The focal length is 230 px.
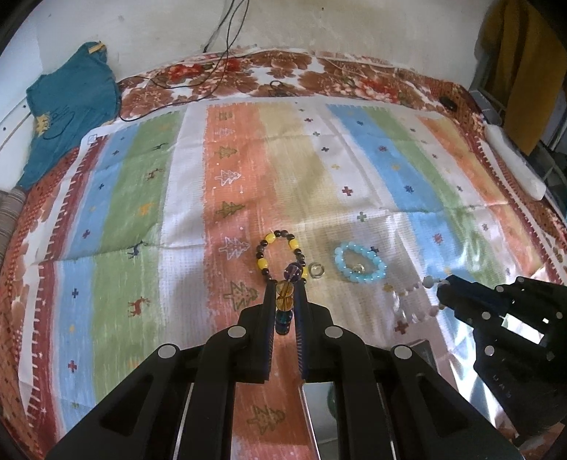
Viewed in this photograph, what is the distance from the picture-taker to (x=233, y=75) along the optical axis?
0.596m

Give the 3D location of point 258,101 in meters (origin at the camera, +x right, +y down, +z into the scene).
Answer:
(-0.066, -0.344, 0.528)

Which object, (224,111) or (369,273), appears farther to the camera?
(224,111)

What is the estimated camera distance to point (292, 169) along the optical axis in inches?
15.05

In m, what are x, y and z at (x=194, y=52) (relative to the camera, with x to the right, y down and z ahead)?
(-0.335, -0.675, 0.603)

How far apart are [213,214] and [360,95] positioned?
62.9 centimetres

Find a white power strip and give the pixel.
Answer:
(514,161)

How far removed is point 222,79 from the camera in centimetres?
58.0

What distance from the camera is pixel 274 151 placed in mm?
407

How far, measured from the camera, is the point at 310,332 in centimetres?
7.9

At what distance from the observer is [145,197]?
0.326 metres

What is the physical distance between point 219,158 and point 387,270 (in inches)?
13.25

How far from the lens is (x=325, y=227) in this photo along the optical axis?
0.319 meters

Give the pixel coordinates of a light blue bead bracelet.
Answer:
(360, 266)

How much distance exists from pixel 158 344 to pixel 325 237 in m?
0.261

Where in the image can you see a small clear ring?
(316,269)

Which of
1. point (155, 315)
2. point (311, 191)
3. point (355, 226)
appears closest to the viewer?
point (155, 315)

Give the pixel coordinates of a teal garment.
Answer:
[71, 103]

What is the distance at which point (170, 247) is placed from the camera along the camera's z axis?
0.281 meters

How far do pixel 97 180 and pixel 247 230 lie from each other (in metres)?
0.366

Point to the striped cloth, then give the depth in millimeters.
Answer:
[192, 198], 332 millimeters

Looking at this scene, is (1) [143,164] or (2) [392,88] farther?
(2) [392,88]
